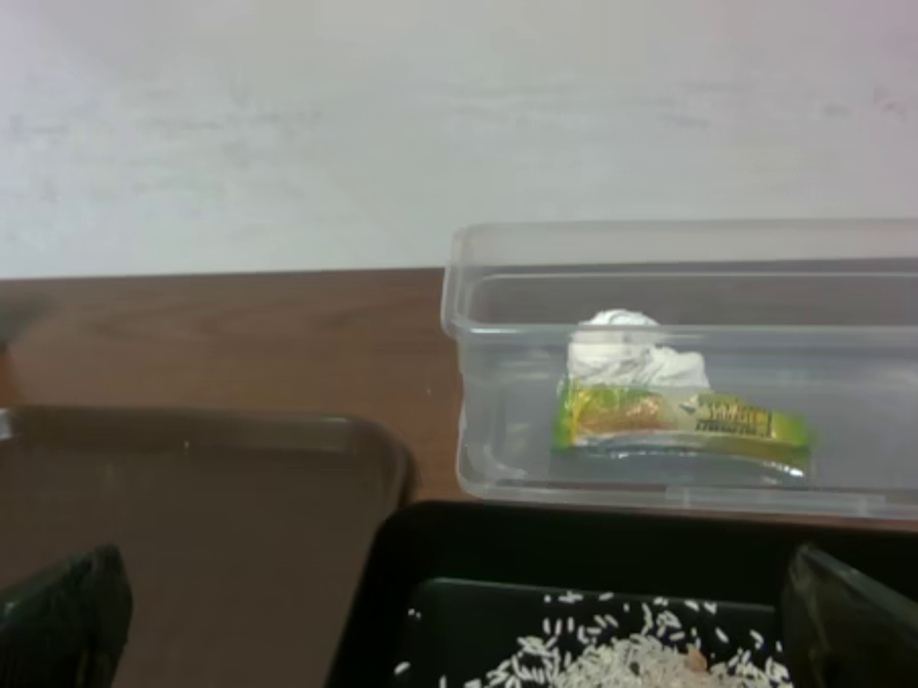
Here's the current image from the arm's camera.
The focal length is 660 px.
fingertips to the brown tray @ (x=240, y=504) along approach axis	21.9 cm
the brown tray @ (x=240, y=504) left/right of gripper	left
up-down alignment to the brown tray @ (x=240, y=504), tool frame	14.6 cm down
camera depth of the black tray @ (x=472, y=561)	29.8 cm
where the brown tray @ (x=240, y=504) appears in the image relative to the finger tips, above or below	above
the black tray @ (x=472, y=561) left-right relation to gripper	right
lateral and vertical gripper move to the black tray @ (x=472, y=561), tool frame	1.1 cm right, then 13.5 cm down
